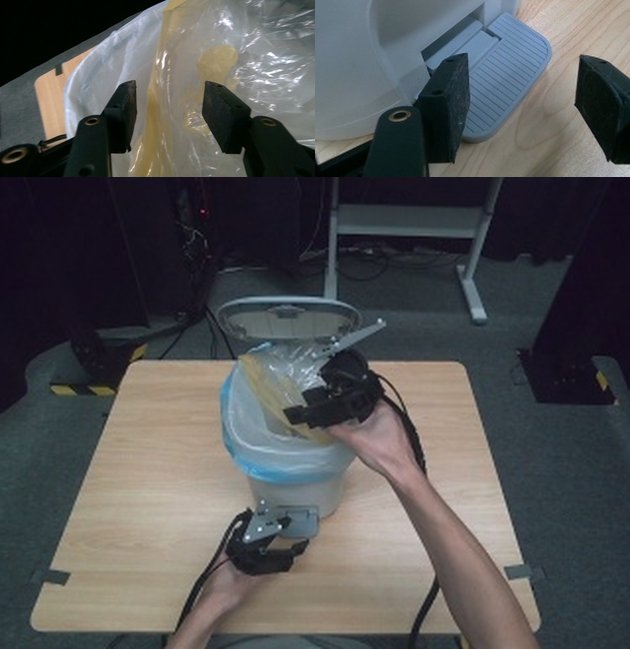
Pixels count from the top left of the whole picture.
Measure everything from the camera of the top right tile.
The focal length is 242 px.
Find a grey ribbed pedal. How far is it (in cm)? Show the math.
Location: (509, 65)
Endpoints: (473, 67), (521, 98)
Apparent size = sqrt((521 - 473)^2 + (98 - 67)^2) = 57 px
True size ≈ 2.9 cm
Depth = focal length * true size / apparent size = 242 * 2.9 / 57 = 12.3 cm
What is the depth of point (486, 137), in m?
0.11
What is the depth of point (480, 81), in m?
0.12
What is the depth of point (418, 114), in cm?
6.5
